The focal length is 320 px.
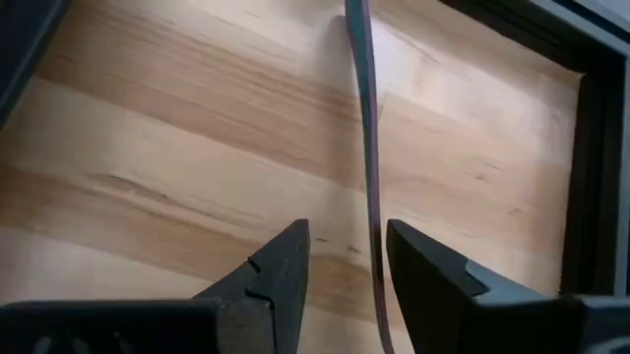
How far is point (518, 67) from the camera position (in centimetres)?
15.3

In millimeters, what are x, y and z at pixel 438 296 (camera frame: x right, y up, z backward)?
(26, -26, -70)

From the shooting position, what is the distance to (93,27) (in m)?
0.104

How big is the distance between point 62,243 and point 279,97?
0.268 feet

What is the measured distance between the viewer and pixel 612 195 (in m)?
0.138

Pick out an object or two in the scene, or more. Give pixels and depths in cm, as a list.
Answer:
- thin utensil handle [369,147]: 12.4 cm

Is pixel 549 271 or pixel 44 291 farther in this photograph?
pixel 549 271

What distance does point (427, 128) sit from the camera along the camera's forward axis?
13.4 cm

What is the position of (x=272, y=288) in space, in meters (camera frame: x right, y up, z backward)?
(-0.009, -0.021, -0.061)

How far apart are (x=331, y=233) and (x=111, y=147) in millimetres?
78

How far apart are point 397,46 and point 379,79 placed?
0.018 metres

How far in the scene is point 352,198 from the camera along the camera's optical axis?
0.395ft

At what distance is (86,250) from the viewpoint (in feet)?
0.310

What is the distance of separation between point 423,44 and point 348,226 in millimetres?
87

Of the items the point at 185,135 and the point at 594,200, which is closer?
the point at 185,135

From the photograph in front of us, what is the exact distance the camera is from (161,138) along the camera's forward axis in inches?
4.13

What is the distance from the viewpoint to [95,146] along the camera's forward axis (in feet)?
0.325

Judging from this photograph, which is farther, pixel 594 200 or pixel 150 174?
pixel 594 200
